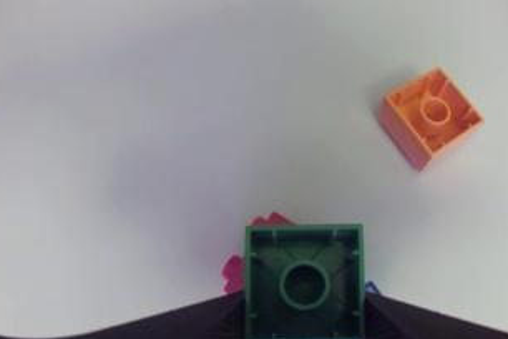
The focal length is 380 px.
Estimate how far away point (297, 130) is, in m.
0.168
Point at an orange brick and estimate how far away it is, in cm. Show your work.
Position in the image: (427, 117)
Edges: (403, 84), (450, 145)
Size in pixels = √((450 - 403)² + (145 - 84)²) = 77 px
Physical size ≈ 3.3 cm
Depth = focal length × physical size / size in pixels = 380 × 3.3 / 77 = 16.3 cm
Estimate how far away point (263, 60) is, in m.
0.179
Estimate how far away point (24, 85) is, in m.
0.184
